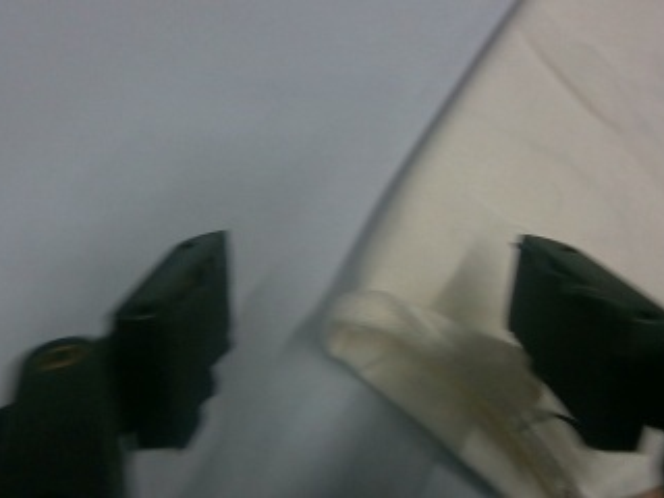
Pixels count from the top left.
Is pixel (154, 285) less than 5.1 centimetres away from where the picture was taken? No
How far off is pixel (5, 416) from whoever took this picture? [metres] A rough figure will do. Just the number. 0.05
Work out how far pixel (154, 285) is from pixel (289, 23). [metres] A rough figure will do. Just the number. 0.12
